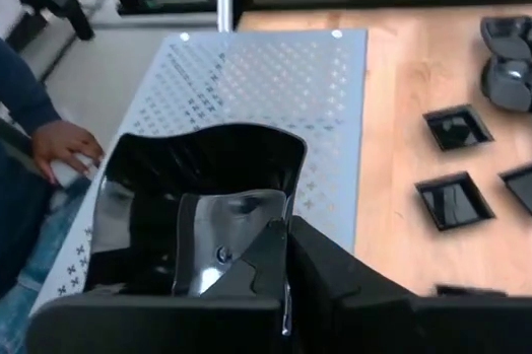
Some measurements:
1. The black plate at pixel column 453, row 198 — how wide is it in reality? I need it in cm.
Roughly 6.0 cm
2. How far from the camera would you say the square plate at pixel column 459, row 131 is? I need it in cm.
Roughly 41.4 cm
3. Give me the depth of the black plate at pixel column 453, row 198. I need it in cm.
Roughly 37.7 cm
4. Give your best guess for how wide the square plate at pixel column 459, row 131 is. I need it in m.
Roughly 0.060 m
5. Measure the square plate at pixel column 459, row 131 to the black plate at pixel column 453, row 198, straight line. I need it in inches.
Roughly 3.8 in
